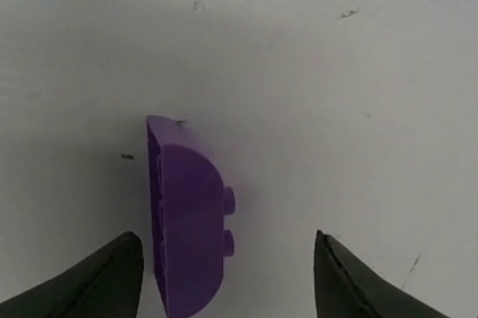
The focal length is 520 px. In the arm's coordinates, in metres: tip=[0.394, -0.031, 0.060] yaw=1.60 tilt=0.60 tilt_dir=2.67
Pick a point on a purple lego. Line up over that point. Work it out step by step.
Purple lego: pixel (190, 195)
Where the gripper would land: (212, 222)
Offset right in the picture ≈ -0.007 m
Offset up in the picture ≈ 0.009 m
Picture right, in the arm's axes = (cos(yaw), sin(yaw)) = (cos(1.60), sin(1.60)) = (-0.029, 1.000)
Picture up, in the arm's axes = (-sin(yaw), cos(yaw)) = (-1.000, -0.029)
Move = offset right * picture right + offset up * picture up = -0.007 * (-0.029, 1.000) + 0.009 * (-1.000, -0.029) = (-0.009, -0.007) m
Goal = tip + move = (0.394, -0.031) + (-0.009, -0.007) = (0.385, -0.038) m
Distance to move = sqrt((-0.009)^2 + (-0.007)^2) = 0.011 m
Lined up already (within 0.02 m)? 0.011 < 0.02, so yes
